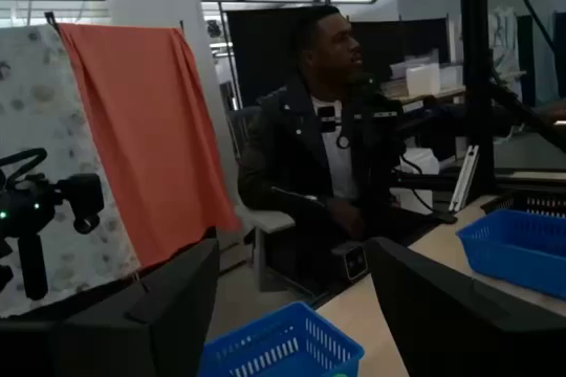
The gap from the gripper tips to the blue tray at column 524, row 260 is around 409 millimeters.
